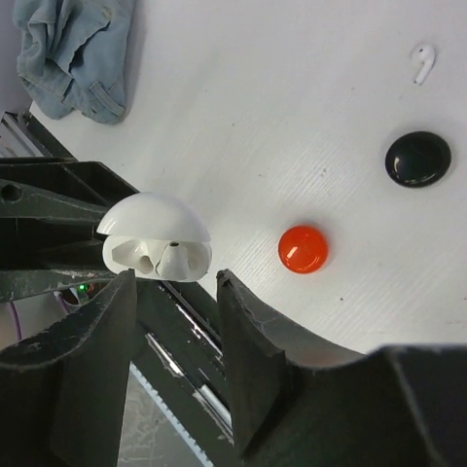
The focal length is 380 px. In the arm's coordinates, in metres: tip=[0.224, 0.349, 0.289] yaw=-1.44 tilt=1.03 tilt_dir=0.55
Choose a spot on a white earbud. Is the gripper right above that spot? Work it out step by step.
White earbud: at (424, 55)
Going straight down, the gripper lands at: (198, 274)
Offset right in the image ≈ 0.081 m
Offset up in the image ≈ 0.176 m
Image right, in the arm's axes = (cos(yaw), sin(yaw)) = (cos(-1.44), sin(-1.44)) = (0.130, -0.991)
Image up, in the arm's axes = (-sin(yaw), cos(yaw)) = (0.991, 0.130)
Move = offset right × image right + offset up × image up = 0.081 × (0.130, -0.991) + 0.176 × (0.991, 0.130) = (0.185, -0.057) m
Target = tip + move = (0.224, 0.349) + (0.185, -0.057) = (0.409, 0.292) m
Distance to move = √(0.185² + (-0.057)²) = 0.194 m
Lined up (within 0.02 m)? 0.194 ≥ 0.02, so no
